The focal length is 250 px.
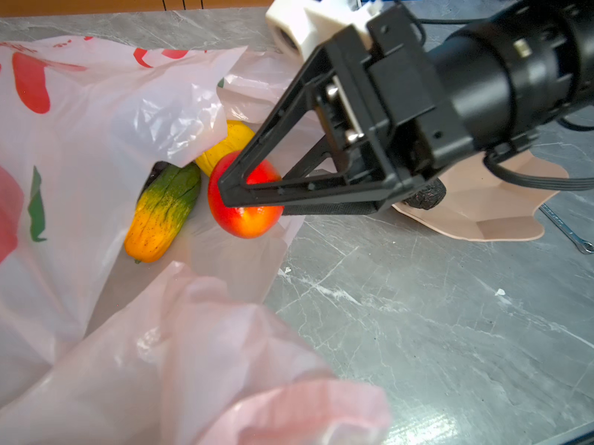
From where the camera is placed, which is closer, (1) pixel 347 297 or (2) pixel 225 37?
(1) pixel 347 297

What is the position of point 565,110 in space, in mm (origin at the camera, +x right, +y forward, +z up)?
(111, 115, 44)

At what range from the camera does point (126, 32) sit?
403mm

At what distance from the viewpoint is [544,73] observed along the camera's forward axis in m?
0.108

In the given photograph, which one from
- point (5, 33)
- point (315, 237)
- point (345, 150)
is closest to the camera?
point (345, 150)

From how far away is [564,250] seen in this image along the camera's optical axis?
14.13 inches

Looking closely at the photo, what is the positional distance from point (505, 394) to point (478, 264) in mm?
126

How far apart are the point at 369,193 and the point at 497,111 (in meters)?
0.062

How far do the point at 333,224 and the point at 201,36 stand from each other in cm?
39.8

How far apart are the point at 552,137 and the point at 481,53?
49.0 centimetres

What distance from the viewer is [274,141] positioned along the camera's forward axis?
0.124 metres

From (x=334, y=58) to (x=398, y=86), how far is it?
28 millimetres

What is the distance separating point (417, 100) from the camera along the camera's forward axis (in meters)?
0.098

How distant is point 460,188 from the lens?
0.362m

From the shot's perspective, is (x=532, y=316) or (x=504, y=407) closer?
(x=504, y=407)

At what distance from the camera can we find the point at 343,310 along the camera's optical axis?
276mm

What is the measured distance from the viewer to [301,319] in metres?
0.264

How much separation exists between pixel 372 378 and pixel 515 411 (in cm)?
14.2

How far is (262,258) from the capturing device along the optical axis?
0.925 feet

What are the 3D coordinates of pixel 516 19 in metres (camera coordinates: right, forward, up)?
(0.091, 0.112, 0.079)

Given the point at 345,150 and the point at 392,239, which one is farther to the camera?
the point at 392,239

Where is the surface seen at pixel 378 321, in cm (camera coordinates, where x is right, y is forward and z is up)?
(8.5, 27.8, -9.9)

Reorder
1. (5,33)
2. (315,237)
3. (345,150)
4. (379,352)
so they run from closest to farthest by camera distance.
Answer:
(345,150), (379,352), (315,237), (5,33)
